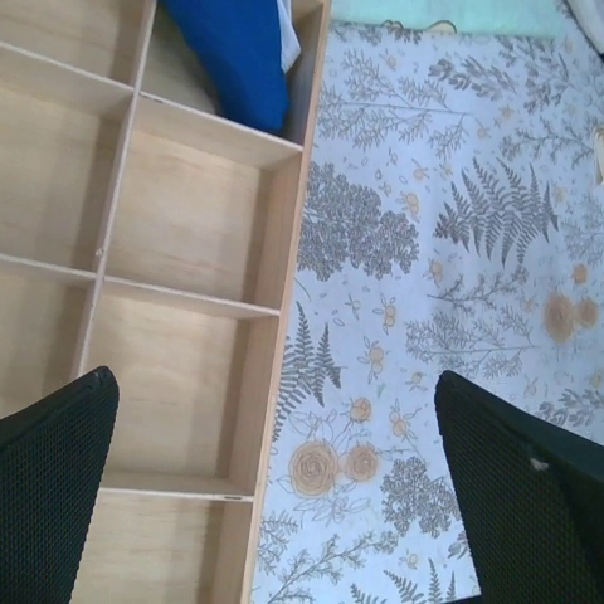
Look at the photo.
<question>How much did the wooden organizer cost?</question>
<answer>Can't tell from the photo.</answer>
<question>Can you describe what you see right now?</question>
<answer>Between two dark gripper fingers, I see a divided wooden box with blue and white fabric in one compartment, beside a white cloth printed with grey ferns and tan flowers.</answer>
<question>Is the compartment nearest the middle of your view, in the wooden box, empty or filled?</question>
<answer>That compartment is empty.</answer>
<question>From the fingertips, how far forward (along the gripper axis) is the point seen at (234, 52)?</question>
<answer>23.8 centimetres</answer>
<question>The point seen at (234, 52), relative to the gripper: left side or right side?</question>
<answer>left</answer>
